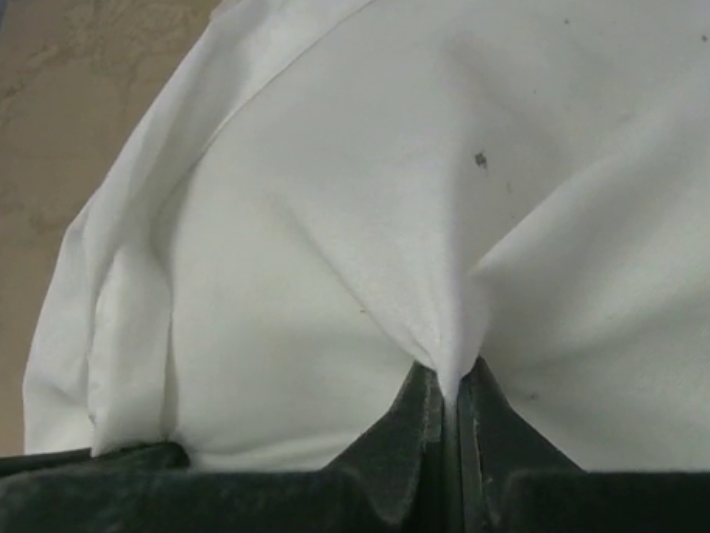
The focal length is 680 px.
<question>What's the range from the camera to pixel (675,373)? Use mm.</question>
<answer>Looking through the camera, pixel (675,373) is about 213 mm away.</answer>
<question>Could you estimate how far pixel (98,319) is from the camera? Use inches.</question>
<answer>From where the picture was taken, pixel (98,319) is about 9.5 in away.</answer>
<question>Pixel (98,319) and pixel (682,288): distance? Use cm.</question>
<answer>The estimated distance from pixel (682,288) to pixel (98,319) is 19.5 cm.</answer>
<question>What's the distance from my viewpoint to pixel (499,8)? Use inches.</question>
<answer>From where the picture was taken, pixel (499,8) is about 9.1 in away.</answer>
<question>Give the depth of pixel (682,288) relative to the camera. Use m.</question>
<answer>Seen from the camera, pixel (682,288) lies at a depth of 0.208 m.</answer>
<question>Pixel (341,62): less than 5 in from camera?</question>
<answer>No</answer>
